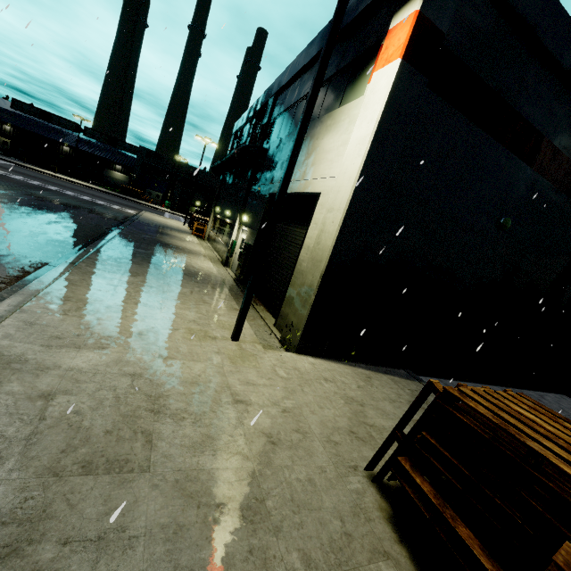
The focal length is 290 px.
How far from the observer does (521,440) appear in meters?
2.71

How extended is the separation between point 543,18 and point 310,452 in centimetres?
1188

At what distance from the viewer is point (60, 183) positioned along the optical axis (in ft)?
119

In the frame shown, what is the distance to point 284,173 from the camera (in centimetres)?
651

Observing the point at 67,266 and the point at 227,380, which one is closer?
the point at 227,380

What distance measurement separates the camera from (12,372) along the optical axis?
3879 mm

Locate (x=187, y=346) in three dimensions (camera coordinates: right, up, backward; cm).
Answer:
(-210, -132, -615)

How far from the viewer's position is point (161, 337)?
615 centimetres

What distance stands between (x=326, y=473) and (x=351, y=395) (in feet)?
8.69

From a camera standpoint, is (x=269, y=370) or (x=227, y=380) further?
(x=269, y=370)

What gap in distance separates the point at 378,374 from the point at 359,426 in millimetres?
3180

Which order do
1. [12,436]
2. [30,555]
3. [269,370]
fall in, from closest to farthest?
[30,555]
[12,436]
[269,370]

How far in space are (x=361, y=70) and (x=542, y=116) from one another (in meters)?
5.80

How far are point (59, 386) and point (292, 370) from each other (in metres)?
4.32

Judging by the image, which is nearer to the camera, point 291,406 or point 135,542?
point 135,542

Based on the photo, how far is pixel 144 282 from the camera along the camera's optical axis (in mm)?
9289

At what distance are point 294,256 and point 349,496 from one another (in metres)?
7.43

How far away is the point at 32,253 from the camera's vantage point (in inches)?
361

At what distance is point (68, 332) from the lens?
17.1 feet

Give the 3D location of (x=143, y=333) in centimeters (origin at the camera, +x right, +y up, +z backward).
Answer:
(-303, -101, -607)

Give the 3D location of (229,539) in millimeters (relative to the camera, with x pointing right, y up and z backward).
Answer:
(-542, -2466, -2773)

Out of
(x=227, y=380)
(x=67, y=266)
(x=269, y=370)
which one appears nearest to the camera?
(x=227, y=380)

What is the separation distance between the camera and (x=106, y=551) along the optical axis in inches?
93.5
